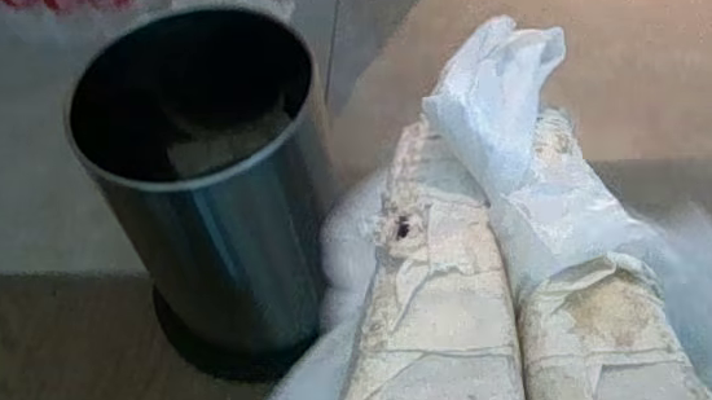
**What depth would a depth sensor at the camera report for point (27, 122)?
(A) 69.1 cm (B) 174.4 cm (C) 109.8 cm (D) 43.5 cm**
(C)

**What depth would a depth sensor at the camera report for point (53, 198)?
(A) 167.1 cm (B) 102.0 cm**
(B)

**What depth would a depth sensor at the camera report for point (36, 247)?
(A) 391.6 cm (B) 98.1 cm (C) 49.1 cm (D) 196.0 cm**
(B)

